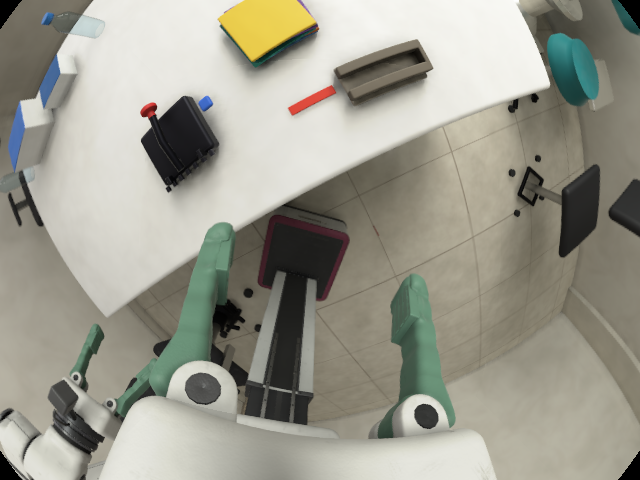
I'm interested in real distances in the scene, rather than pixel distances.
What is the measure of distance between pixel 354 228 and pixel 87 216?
4.070ft

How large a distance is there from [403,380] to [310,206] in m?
1.19

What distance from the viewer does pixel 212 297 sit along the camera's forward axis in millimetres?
82

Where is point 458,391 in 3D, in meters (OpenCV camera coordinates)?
(1.661, 1.817, 1.996)

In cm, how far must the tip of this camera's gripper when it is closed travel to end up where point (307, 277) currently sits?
101.1

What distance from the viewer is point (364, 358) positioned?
72.19 inches

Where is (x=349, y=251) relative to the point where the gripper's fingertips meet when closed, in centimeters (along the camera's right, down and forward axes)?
(17.5, 5.0, 122.2)

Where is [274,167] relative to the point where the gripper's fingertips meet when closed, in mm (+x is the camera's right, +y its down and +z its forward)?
(-85, -154, 279)

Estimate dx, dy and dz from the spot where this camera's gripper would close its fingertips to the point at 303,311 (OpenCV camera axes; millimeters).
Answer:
(-67, 275, 777)

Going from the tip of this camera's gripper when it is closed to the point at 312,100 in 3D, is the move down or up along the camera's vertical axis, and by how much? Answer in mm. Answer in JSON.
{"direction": "up", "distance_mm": 263}

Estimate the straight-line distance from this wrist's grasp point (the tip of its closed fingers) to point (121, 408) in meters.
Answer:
0.28

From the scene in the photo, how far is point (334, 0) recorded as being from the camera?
26.2 centimetres

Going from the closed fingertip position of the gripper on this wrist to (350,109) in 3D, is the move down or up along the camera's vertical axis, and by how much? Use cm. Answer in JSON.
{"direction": "up", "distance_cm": 25.1}

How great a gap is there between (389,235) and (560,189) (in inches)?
63.63

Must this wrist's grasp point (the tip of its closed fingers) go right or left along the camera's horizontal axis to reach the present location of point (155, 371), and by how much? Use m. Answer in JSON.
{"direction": "left", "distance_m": 0.043}

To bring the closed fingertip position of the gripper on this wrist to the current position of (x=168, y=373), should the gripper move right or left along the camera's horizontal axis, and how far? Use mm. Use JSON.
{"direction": "left", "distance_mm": 40}

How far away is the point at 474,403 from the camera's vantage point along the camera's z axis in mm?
1748

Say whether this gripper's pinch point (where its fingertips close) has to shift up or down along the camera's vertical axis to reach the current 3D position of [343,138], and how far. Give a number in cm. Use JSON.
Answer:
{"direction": "up", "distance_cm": 20.2}

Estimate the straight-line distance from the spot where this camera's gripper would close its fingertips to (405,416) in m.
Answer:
0.09

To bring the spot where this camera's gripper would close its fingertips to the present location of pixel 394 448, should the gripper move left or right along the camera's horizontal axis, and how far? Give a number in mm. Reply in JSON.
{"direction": "right", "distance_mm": 16}
